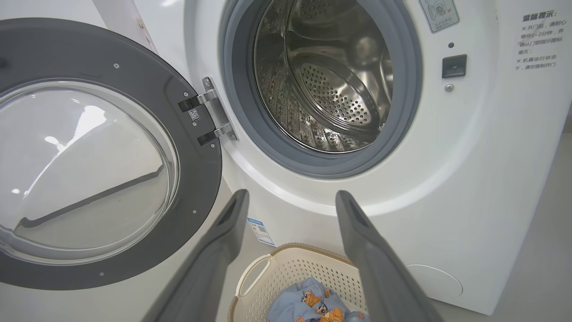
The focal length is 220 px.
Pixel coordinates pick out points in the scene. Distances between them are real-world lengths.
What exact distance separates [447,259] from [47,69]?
0.669 meters

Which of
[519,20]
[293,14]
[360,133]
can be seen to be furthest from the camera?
[360,133]

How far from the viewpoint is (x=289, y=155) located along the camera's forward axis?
45.1cm

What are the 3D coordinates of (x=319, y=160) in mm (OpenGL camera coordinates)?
(71, 4, -438)

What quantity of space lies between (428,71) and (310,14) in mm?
417

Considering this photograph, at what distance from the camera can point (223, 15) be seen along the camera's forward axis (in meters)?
0.333

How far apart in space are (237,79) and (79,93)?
0.245 meters

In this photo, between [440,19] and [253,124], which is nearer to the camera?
[440,19]

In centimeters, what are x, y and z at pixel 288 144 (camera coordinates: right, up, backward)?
(1.0, 3.8, -47.6)

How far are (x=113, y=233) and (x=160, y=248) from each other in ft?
0.298

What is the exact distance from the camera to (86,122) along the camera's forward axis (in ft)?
1.077

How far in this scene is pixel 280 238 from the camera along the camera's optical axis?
607 mm

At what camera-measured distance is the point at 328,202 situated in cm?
44.4

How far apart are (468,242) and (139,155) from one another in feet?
1.764

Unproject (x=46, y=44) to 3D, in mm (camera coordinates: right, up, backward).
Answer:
(-337, 169, -286)

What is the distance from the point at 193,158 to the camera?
43.2cm

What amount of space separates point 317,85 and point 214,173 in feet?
1.339

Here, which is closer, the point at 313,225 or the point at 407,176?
the point at 407,176

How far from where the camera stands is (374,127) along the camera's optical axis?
2.080 ft

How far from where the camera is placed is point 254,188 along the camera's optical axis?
0.527 metres

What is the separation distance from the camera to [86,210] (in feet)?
1.186

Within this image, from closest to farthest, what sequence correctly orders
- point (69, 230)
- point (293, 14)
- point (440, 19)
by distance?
point (440, 19) < point (69, 230) < point (293, 14)
